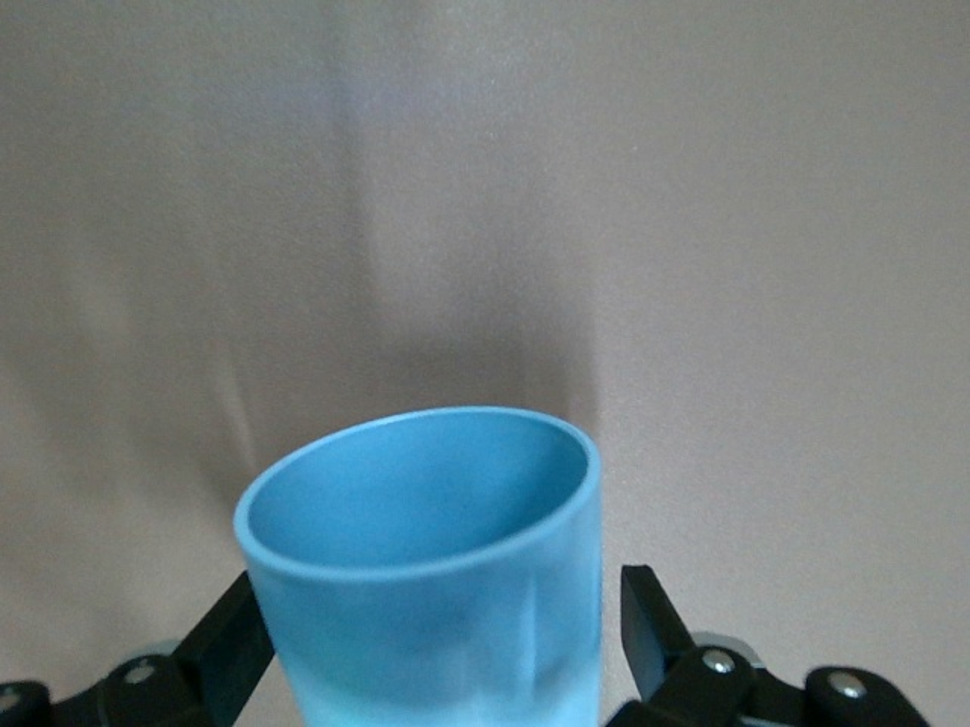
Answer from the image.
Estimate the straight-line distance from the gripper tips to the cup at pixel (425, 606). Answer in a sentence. The cup at pixel (425, 606) sits 64 millimetres from the gripper's fingertips.
